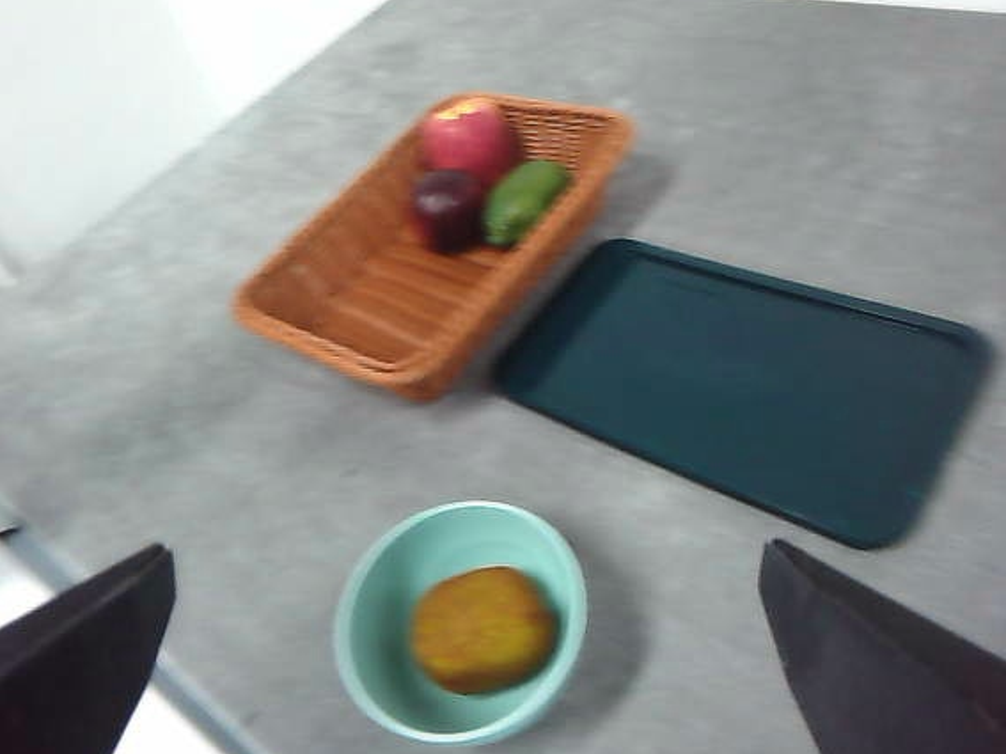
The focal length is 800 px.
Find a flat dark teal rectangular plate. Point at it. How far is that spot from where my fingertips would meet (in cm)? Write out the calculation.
Where the fingertips would meet: at (473, 567), depth ~ 12.3 cm
Flat dark teal rectangular plate: at (746, 384), depth ~ 48.6 cm
Ahead = object depth - fingertip depth = 48.6 - 12.3 = 36.3 cm
Right of the fingertips ~ 16.8 cm
Down from the fingertips ~ -2.4 cm
Total distance = sqrt(ahead**2 + right**2 + down**2) = sqrt(36.3**2 + 16.8**2 + (-2.4)**2) = 40.1 cm
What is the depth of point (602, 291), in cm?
56.9
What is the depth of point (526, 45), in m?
0.84
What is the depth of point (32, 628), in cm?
9.5
